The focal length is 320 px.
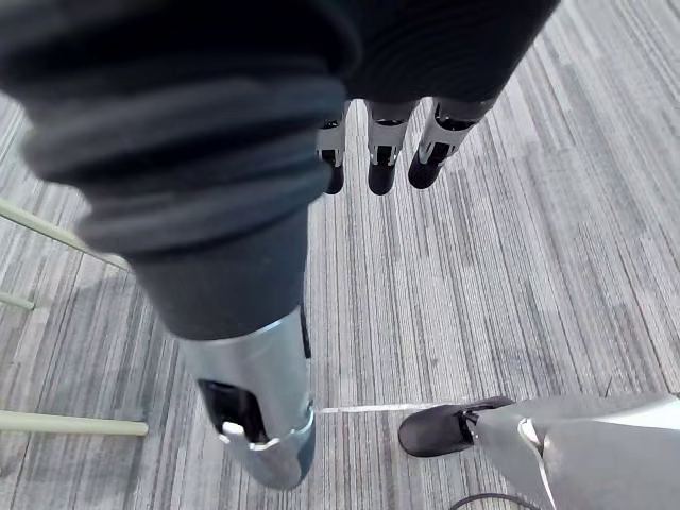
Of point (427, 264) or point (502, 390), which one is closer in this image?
point (502, 390)

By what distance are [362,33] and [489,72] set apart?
0.040m

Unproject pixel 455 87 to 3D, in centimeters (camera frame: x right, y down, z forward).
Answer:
(3.3, -4.8, 8.5)

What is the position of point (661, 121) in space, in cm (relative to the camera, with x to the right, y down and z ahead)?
(66.8, -29.6, 63.2)

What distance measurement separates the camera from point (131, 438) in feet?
2.146

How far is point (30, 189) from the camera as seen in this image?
1119 millimetres

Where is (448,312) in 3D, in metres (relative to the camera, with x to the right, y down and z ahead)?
(0.222, 0.084, 0.603)

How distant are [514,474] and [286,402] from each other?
25.8 centimetres

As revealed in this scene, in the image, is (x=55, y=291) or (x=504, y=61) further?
(x=55, y=291)

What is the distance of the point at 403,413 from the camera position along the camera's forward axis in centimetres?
55.5

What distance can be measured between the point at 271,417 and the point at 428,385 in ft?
1.835

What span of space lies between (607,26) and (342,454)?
1.137 m

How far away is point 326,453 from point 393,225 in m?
0.463

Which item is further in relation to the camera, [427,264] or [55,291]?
[55,291]

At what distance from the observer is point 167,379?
68.7cm

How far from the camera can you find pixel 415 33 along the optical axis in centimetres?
6.4

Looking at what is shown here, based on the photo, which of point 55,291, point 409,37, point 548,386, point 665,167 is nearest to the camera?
point 409,37

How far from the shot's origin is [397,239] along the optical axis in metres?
0.690

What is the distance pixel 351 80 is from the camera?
6.9cm

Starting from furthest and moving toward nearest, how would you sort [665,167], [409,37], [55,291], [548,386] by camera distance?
[55,291]
[665,167]
[548,386]
[409,37]

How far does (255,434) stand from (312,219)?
2.358 ft

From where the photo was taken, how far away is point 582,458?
0.157m

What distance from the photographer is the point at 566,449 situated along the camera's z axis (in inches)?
6.58
